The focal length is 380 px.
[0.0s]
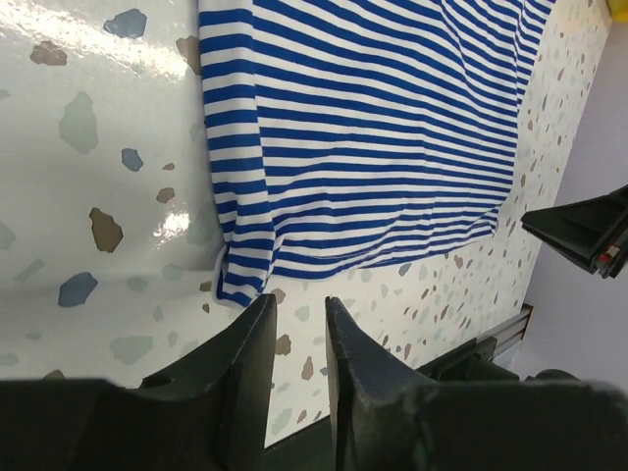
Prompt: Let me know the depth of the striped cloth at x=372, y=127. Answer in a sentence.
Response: The depth is 25.2 cm.

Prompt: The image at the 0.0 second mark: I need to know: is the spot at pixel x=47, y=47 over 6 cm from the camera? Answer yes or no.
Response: Yes.

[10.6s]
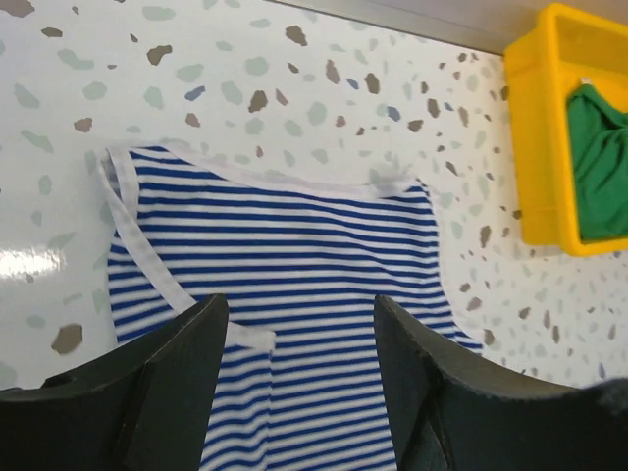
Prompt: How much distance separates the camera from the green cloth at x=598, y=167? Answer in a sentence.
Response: The green cloth at x=598, y=167 sits about 43.3 cm away.

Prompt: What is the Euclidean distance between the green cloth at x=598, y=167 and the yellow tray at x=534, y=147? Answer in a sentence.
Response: That's roughly 10.8 cm.

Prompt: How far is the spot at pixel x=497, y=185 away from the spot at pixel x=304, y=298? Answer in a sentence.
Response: I get 24.7 cm.

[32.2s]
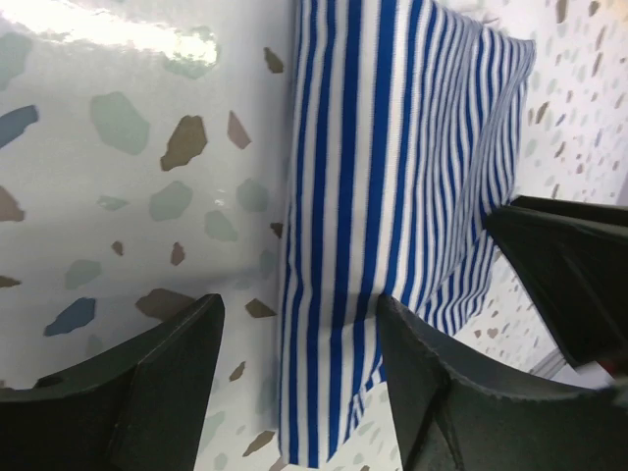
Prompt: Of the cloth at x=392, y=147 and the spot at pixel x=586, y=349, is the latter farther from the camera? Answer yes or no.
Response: Yes.

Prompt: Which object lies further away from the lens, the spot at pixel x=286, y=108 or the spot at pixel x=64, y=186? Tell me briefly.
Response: The spot at pixel x=286, y=108, I'd say.

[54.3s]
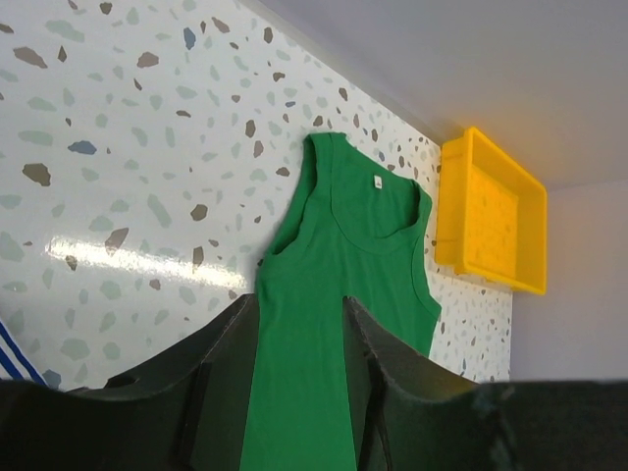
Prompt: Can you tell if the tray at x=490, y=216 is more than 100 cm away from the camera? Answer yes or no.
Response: No.

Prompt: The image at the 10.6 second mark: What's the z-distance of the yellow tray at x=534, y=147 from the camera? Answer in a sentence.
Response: That's 38.9 cm.

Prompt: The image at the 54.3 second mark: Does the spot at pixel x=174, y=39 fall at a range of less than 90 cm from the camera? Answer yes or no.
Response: Yes.

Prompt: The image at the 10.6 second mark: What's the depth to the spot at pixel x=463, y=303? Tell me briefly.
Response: Looks like 37.1 cm.

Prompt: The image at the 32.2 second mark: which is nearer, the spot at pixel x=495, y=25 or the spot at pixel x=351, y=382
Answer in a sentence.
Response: It's the spot at pixel x=351, y=382.

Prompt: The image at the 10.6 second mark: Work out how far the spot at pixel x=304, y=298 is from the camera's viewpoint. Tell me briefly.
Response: 29.5 cm or so.

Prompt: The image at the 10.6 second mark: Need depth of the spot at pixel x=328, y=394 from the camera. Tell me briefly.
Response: Roughly 29.9 cm from the viewpoint.

